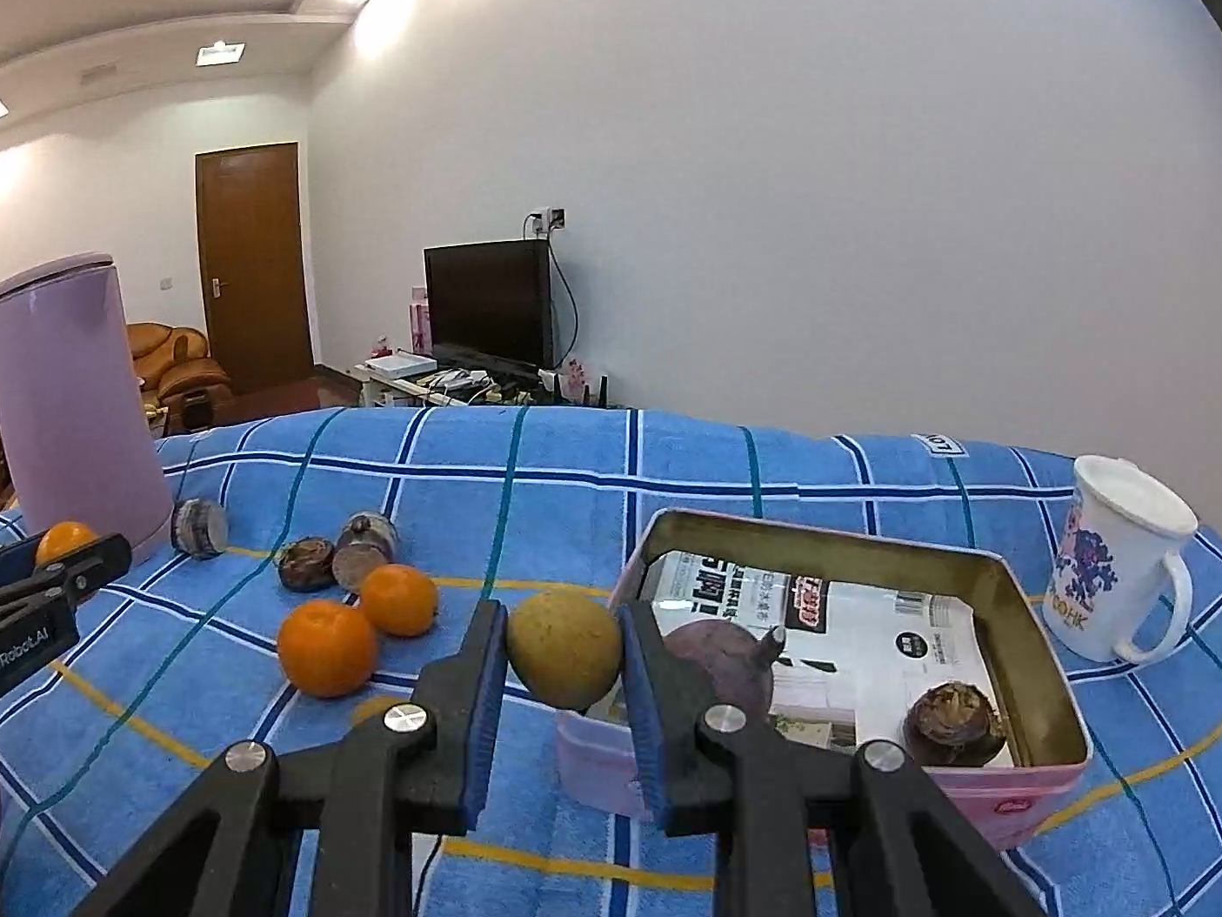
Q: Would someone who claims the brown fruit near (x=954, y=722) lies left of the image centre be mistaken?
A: Yes
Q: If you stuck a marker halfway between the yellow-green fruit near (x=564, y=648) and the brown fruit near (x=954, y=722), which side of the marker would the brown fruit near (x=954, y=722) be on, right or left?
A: Right
